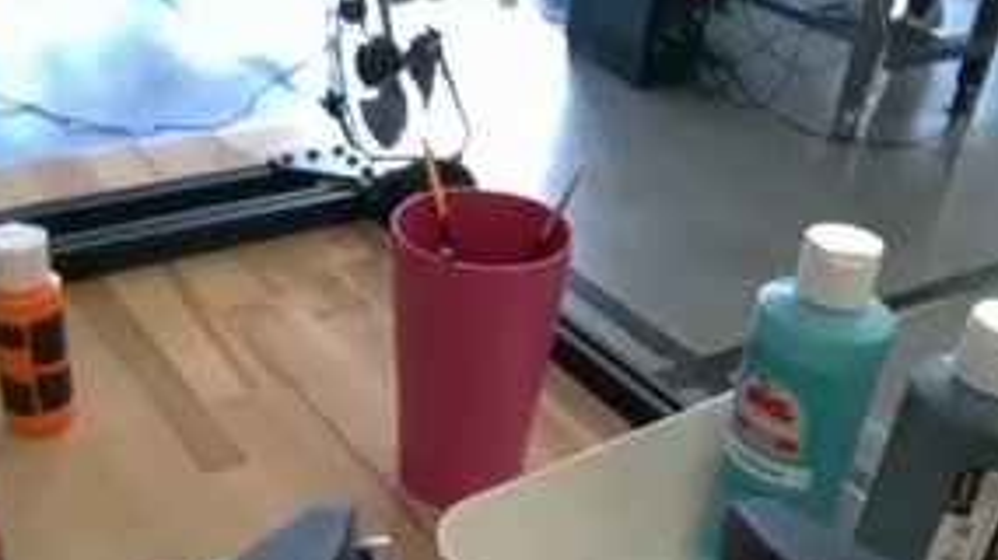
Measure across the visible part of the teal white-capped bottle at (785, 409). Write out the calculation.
Real size ~ 4.8 cm
Edge pixels: (732, 396), (861, 429)
Size in the image = sqrt((861 - 732)**2 + (429 - 396)**2) = 133 px
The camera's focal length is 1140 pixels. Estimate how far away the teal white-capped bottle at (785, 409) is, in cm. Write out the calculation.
Distance = focal length * real size / size in the image = 1140 * 4.8 / 133 = 41.1 cm
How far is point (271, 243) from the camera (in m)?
0.731
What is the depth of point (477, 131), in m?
3.216
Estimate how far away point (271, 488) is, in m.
0.526
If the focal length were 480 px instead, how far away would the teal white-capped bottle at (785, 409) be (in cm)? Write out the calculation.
Distance = focal length * real size / size in the image = 480 * 4.8 / 133 = 17.3 cm
